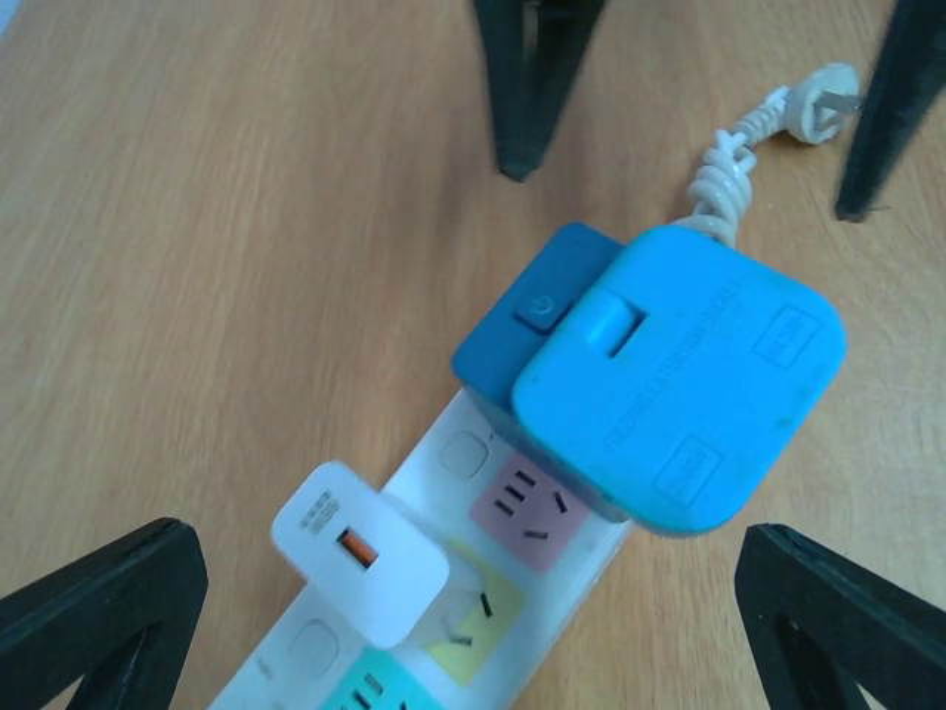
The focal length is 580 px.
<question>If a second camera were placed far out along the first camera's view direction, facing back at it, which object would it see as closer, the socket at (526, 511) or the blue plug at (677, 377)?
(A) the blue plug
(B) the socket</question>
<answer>B</answer>
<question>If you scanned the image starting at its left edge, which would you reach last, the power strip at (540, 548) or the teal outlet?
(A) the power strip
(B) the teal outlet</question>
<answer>A</answer>
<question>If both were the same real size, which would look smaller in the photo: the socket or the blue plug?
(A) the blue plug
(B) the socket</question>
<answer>B</answer>
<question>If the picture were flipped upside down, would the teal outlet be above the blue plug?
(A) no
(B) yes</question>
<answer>B</answer>
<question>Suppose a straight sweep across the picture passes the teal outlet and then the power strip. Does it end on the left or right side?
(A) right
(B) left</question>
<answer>A</answer>
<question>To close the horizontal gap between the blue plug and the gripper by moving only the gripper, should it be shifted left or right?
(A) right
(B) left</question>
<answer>A</answer>
